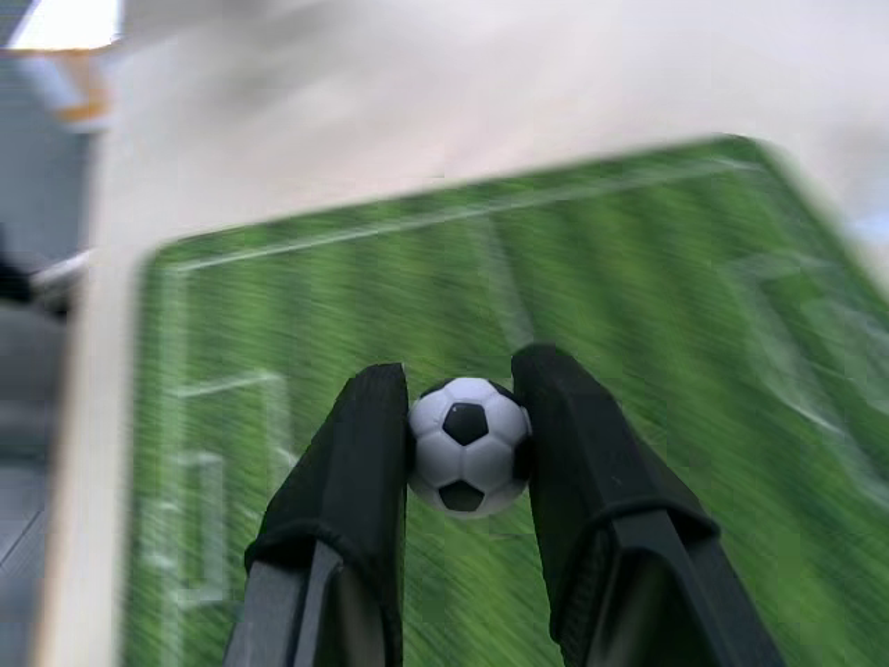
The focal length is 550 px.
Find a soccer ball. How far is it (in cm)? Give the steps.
Location: (468, 446)
Edge pixels: (470, 378), (470, 517)
Apparent size = 517 - 378 = 139 px
True size ≈ 2.2 cm
Distance = focal length × true size / apparent size = 550 × 2.2 / 139 = 8.7 cm
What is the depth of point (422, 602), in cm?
13.0
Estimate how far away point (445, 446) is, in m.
0.082
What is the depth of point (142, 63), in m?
0.261
